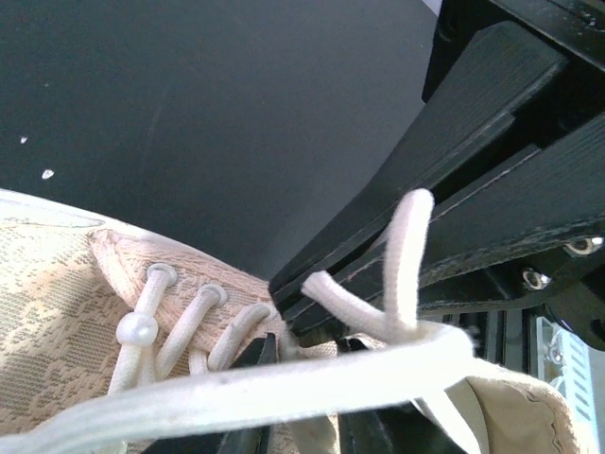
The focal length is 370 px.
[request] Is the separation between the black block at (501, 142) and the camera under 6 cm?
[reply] no
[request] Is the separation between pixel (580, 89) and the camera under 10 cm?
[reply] yes
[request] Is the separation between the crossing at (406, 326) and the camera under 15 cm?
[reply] yes
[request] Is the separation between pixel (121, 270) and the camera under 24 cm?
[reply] yes
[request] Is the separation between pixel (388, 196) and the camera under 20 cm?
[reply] yes
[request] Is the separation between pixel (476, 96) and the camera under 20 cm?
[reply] yes
